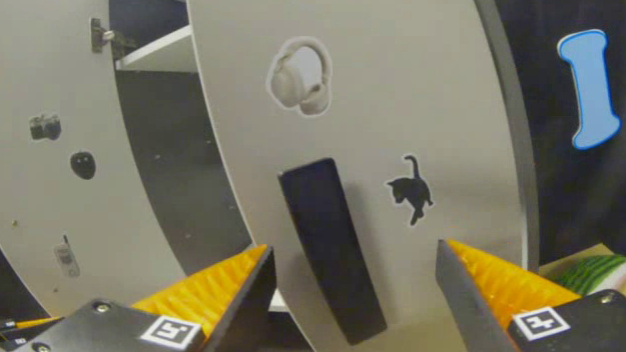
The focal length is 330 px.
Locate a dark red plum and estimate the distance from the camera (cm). I don't see a dark red plum.
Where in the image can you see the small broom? I can't see the small broom here.
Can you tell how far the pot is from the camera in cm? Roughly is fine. I'd need a view that shows the pot, and this one doesn't.
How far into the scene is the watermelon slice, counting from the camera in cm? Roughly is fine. ~43 centimeters.
